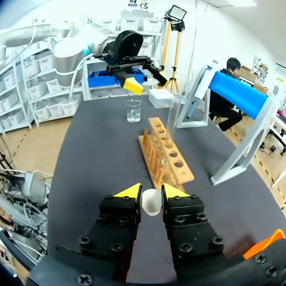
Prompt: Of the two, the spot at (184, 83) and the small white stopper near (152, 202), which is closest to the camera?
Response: the small white stopper near (152, 202)

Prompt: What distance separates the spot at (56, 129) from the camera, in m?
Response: 1.756 metres

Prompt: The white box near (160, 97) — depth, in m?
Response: 0.610 metres

